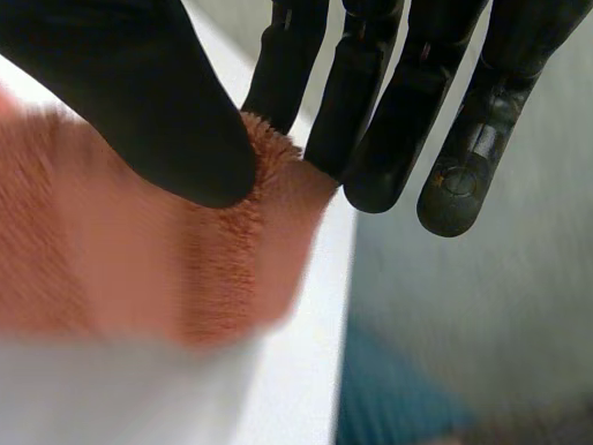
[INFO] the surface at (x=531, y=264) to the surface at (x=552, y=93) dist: 29.9 cm
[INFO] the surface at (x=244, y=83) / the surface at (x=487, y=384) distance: 79.6 cm
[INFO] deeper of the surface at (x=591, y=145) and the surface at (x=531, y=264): The surface at (x=531, y=264)
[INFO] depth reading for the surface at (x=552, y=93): 58.0 cm
